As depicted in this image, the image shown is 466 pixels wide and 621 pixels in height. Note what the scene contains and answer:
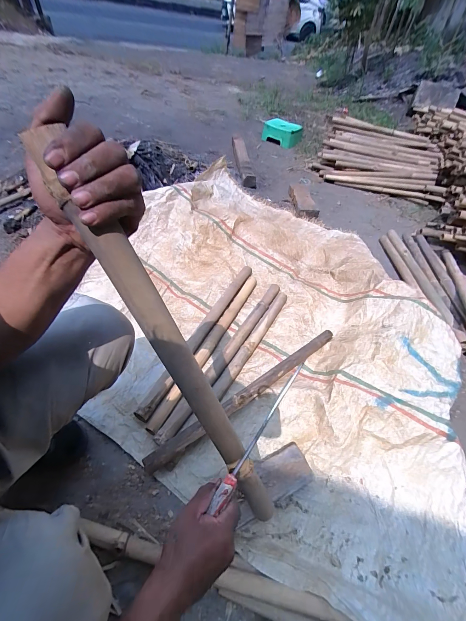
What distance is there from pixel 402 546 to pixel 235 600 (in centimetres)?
34.7

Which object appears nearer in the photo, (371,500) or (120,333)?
(120,333)

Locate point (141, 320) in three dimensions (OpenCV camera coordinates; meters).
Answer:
(-0.102, 0.012, 0.306)

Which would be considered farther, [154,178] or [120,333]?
[154,178]

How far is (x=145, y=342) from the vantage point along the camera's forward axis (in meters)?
0.821

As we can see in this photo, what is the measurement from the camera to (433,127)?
2016 millimetres

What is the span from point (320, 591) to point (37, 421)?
1.826ft

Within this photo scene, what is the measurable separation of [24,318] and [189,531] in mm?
331

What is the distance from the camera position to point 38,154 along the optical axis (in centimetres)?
22.5

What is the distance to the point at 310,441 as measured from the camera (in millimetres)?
681

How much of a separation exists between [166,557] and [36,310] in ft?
1.088

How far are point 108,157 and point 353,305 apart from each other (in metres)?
0.880

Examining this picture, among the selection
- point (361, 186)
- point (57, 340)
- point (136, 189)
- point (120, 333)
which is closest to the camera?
point (136, 189)

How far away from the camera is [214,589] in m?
0.494

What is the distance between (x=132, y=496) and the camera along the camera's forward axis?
0.593m

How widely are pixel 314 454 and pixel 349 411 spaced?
13.4 cm

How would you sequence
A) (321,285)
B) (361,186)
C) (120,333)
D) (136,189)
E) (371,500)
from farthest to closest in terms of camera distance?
(361,186) → (321,285) → (371,500) → (120,333) → (136,189)

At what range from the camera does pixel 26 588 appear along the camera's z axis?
205 mm

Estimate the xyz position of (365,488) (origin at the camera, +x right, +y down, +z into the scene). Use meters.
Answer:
(0.301, 0.403, 0.622)

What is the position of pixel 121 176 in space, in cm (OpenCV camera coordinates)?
(-9.8, -11.8, 24.2)

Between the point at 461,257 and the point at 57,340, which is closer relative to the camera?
the point at 57,340

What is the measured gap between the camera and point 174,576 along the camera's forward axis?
12.35 inches

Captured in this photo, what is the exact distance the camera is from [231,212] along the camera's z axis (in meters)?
1.130
